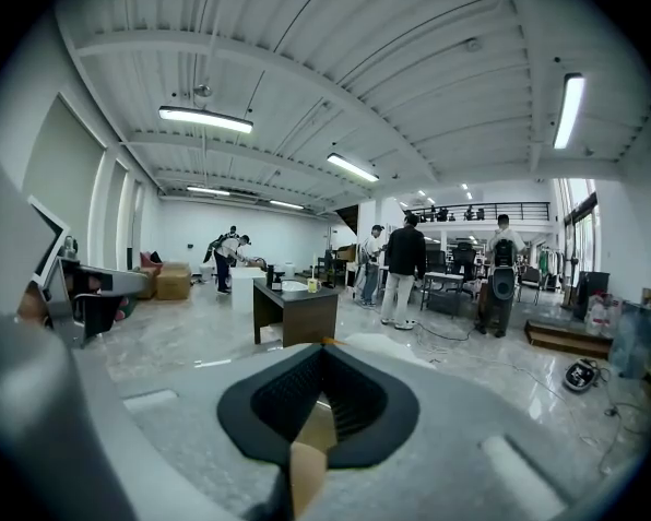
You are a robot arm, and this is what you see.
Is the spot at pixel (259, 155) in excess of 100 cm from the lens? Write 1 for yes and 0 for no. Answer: 1
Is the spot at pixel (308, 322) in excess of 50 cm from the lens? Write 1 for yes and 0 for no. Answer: 1
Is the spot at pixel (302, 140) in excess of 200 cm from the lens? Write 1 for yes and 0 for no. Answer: 1
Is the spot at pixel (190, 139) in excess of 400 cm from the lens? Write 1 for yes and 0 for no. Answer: 0
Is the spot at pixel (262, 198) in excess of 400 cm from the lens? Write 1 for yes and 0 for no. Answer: 1
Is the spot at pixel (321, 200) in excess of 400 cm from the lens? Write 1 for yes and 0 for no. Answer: 1
